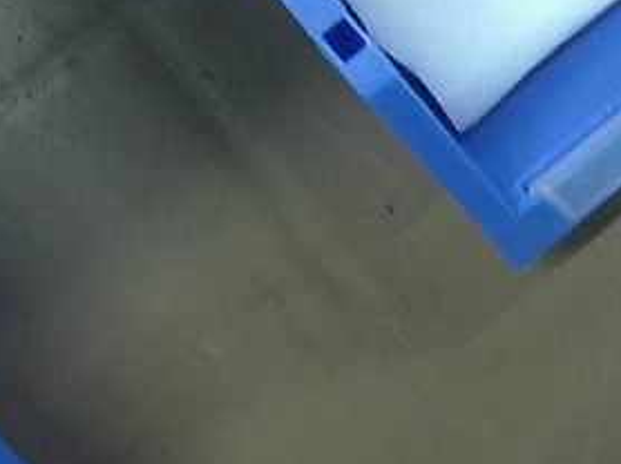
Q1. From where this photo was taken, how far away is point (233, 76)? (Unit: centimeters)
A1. 41.8 centimeters

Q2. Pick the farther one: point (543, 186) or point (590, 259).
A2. point (590, 259)

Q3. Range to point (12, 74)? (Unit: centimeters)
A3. 42.1 centimeters

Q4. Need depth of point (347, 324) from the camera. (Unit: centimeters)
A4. 43.7 centimeters

